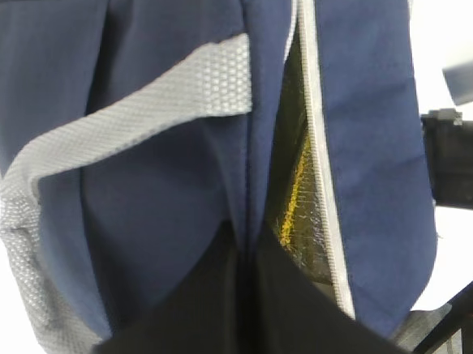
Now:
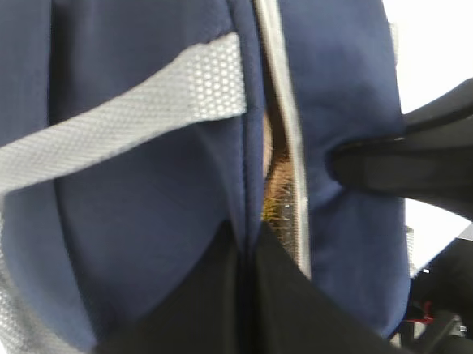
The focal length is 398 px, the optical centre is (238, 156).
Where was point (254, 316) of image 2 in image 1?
on the gripper
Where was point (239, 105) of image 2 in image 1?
moved
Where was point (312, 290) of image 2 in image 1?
on the gripper
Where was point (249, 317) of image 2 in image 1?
on the gripper
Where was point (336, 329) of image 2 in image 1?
on the gripper
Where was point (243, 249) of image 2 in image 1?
on the gripper
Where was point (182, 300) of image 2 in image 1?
on the gripper
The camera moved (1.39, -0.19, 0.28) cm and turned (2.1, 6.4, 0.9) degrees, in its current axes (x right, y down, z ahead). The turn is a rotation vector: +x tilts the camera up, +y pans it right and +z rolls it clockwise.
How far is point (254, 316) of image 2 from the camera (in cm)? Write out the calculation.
In image 1: it moves with the camera, so can't triangulate
Estimated depth ≈ 9.4 cm
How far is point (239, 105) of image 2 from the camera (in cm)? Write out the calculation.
In image 1: it moved, so can't triangulate
Estimated depth ≈ 10.1 cm
